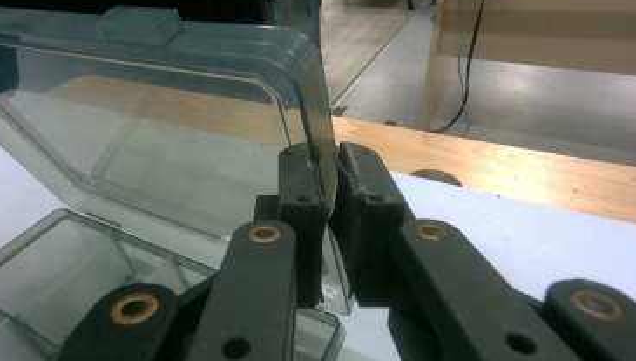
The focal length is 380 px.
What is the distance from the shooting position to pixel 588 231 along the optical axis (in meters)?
0.255

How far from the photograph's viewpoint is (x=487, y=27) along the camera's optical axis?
122.7 centimetres

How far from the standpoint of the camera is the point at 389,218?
0.264ft

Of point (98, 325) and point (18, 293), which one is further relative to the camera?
point (18, 293)

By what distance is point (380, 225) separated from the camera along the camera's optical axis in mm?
80

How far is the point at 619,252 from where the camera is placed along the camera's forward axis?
24.0 cm

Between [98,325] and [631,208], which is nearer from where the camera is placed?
[98,325]

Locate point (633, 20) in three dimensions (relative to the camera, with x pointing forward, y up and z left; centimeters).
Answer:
(108.3, 43.7, -85.8)

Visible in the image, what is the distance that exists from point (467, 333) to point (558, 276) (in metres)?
0.219

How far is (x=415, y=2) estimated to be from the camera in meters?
3.092

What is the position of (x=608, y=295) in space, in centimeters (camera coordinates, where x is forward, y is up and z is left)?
(6.2, -1.8, -4.6)

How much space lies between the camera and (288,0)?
2.212 metres

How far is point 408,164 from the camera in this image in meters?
0.355

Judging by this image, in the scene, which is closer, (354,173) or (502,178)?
(354,173)

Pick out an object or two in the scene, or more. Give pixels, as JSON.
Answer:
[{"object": "lid", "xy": [145, 122]}]

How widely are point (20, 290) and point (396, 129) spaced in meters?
0.340

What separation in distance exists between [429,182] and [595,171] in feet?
0.496

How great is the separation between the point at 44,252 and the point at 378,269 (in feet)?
0.761
